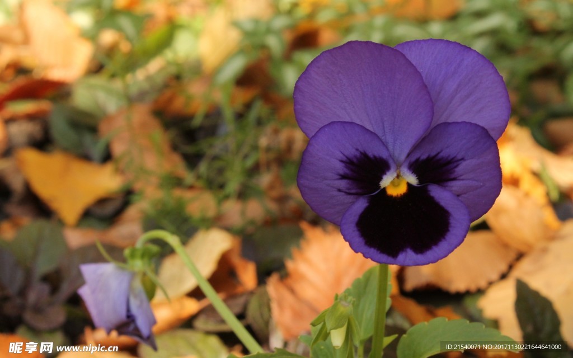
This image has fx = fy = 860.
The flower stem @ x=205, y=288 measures 0.3 cm across.
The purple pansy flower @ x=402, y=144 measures 5.3 cm across.
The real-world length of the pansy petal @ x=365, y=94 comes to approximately 3.3 cm.
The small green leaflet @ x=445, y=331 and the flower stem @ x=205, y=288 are 7.5 cm apart.
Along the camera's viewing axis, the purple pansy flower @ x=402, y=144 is 21.0 cm out.
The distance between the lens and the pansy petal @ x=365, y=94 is 20.6 cm.
